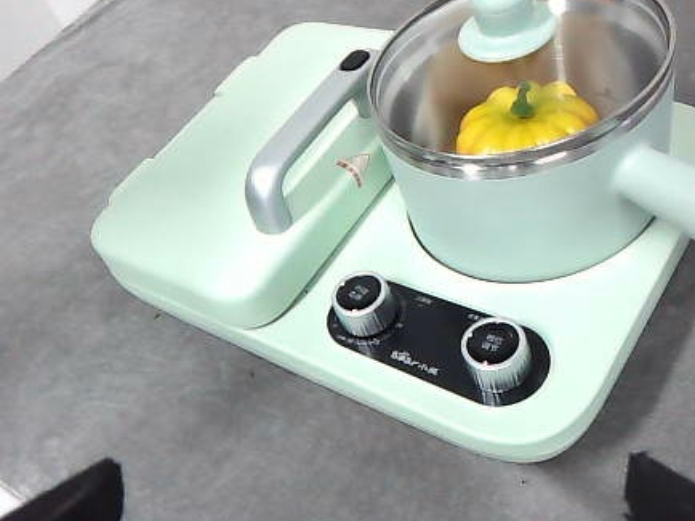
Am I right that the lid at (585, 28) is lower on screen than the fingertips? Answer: No.
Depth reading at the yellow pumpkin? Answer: Approx. 40.2 centimetres.
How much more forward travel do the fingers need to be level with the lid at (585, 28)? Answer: Approx. 30.4 centimetres.
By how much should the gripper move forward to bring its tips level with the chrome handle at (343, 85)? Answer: Approx. 35.9 centimetres.
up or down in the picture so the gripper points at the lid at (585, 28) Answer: Up.
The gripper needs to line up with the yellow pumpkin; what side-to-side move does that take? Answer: 8.6 centimetres to the right.
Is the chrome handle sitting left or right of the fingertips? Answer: Left.
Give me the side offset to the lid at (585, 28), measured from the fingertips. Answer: 11.2 centimetres to the right.
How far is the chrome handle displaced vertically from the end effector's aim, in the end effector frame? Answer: 3.8 centimetres up.
